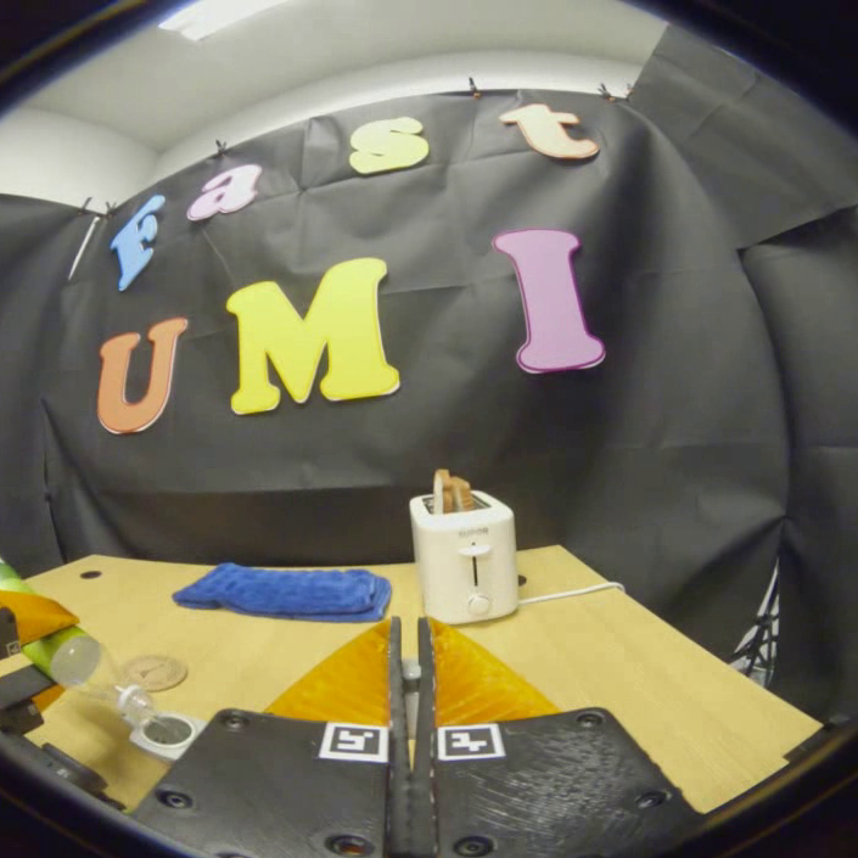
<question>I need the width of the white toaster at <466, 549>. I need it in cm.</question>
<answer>12.3cm.</answer>
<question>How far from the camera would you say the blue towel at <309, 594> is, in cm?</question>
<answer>53.4cm.</answer>
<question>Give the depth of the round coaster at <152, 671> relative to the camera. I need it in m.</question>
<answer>0.307m.</answer>
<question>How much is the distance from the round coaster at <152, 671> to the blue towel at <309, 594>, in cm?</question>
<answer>27.5cm.</answer>
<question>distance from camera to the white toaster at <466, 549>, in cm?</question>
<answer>43.1cm.</answer>
